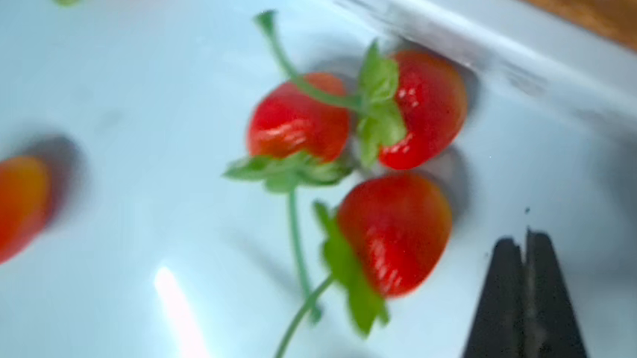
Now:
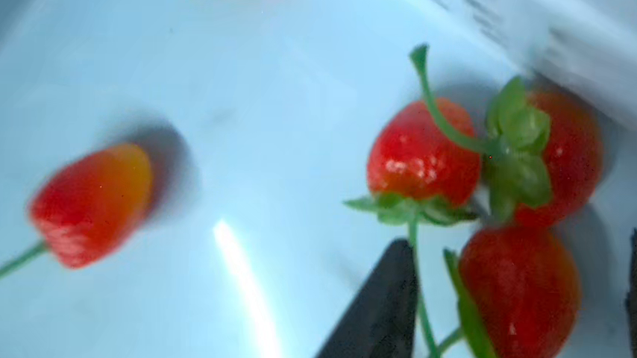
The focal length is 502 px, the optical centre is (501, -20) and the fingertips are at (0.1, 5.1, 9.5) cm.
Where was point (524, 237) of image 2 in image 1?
[391, 178]
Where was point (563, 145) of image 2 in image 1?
[420, 90]
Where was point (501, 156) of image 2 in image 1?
[365, 110]
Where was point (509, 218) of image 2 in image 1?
[378, 165]
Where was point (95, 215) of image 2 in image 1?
out of view
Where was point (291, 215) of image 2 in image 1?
[187, 202]
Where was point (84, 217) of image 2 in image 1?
out of view
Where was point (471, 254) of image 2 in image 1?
[346, 206]
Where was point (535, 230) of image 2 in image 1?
[404, 175]
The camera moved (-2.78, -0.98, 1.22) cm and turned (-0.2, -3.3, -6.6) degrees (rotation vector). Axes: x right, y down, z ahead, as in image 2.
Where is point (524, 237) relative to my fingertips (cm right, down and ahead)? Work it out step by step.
Match in image 1: (391, 178)
Lens distortion: small
With the camera's turn undone = (391, 178) rotated by (0.2, 3.3, 6.6) degrees = (399, 161)
Shift in x = 399 - 524 = -125 px
Pixels from centre = 399 - 501 = -102 px
Depth = (focal length × move right - pixels from centre × move ahead) / shift = (502 × (-2.78) - (-102) × 1.22) / (-125) = (-1395.56 - (-124.44)) / (-125) = -1271.12 / (-125) = 10.2 cm
Right of the camera ≈ 0.5 cm
Down from the camera ≈ 4.9 cm
Offset = (right, down, depth) - fingertips = (0.5, 4.9, 10.2) - (0.1, 5.1, 9.5) = (0.4, -0.2, 0.7) cm
Between the fingers? maybe
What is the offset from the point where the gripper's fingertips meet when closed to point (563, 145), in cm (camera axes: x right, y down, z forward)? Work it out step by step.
Match in image 1: (420, 90)
Lens distortion: small
With the camera's turn undone = (420, 90) rotated by (0.2, 3.3, 6.6) degrees = (438, 79)
Shift in x = 438 - 563 = -125 px
Pixels from centre = 438 - 501 = -63 px
Depth = (focal length × move right - pixels from centre × move ahead) / shift = (502 × (-2.78) - (-63) × 1.22) / (-125) = (-1395.56 - (-76.86)) / (-125) = -1318.7 / (-125) = 10.5 cm
Right of the camera ≈ 1.3 cm
Down from the camera ≈ 3.2 cm
Offset = (right, down, depth) - fingertips = (1.3, 3.2, 10.5) - (0.1, 5.1, 9.5) = (1.2, -1.9, 1.0) cm
Between the fingers? no
